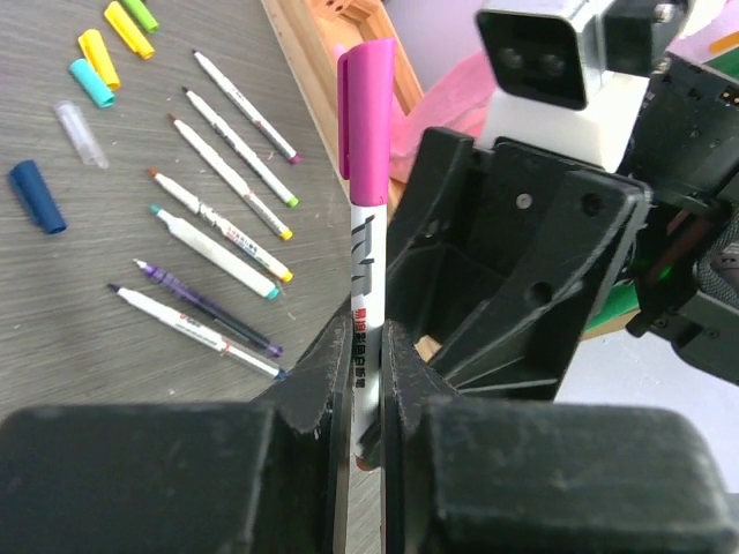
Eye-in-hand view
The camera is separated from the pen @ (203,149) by 14.1 inches.
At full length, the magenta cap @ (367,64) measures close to 1.6 inches.
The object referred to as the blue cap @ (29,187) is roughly 1.7 inches long.
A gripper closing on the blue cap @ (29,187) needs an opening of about 0.6 inches.
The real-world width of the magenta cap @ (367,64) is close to 0.5 inches.
